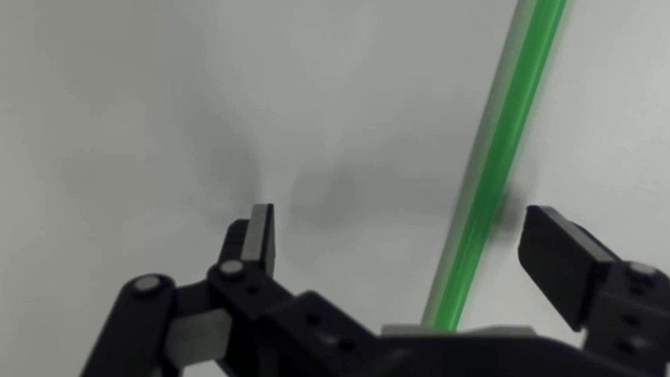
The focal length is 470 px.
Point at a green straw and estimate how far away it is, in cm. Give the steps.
Location: (514, 116)
Endpoints: (483, 113), (524, 126)
Size in the image = √((524 - 483)² + (126 - 113)²) = 43 px
Physical size ≈ 1.4 cm
Distance = focal length · physical size / size in the image = 470 · 1.4 / 43 = 15.3 cm
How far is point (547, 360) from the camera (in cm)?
8.1
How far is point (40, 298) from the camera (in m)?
0.182
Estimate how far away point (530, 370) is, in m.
0.079
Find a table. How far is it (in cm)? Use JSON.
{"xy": [7, 89], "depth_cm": 15.6}
